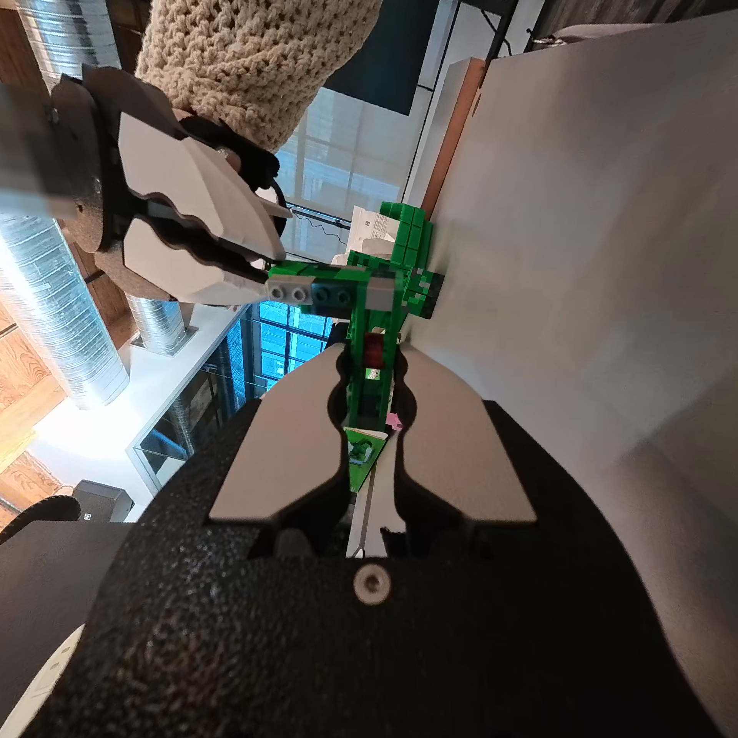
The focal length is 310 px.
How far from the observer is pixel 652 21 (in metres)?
1.29

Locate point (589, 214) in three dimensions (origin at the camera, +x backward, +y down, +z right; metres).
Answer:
(-0.158, -0.079, 0.113)

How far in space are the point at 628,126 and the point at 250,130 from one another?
0.21 m

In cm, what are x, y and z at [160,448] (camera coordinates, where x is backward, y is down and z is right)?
(-367.7, 94.3, -247.6)

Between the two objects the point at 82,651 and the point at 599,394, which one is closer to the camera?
the point at 82,651

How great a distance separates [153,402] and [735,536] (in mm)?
3519

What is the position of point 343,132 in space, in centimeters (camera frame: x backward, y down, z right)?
(-349.1, -266.7, -29.3)

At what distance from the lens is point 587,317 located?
140 millimetres

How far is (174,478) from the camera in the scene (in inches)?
2.77

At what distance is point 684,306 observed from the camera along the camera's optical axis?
9.8 centimetres

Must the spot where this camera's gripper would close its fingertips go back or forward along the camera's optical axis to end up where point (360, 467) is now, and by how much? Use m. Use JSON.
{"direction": "forward", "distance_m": 0.476}

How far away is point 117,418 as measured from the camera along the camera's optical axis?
2718 mm

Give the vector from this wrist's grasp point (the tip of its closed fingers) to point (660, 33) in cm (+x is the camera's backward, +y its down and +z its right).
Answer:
(0.0, -14.7, 13.5)

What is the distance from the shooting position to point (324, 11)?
0.20 m

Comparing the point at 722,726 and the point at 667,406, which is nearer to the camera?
the point at 722,726

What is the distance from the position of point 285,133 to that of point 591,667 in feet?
0.95

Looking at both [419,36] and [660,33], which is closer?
[660,33]

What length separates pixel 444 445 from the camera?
0.08 m

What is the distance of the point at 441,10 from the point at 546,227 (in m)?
4.04

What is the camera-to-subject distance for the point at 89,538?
0.54m

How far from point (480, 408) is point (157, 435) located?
4386 millimetres

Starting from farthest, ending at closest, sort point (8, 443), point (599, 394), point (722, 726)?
point (8, 443)
point (599, 394)
point (722, 726)

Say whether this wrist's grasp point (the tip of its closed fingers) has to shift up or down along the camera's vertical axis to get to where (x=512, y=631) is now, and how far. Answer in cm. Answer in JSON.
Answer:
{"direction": "down", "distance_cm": 4.7}

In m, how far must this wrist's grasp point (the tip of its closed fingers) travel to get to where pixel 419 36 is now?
2.91

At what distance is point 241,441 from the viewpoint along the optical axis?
0.261 ft

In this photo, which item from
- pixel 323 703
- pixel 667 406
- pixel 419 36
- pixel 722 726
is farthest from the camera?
pixel 419 36

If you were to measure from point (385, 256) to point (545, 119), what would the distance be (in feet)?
1.37
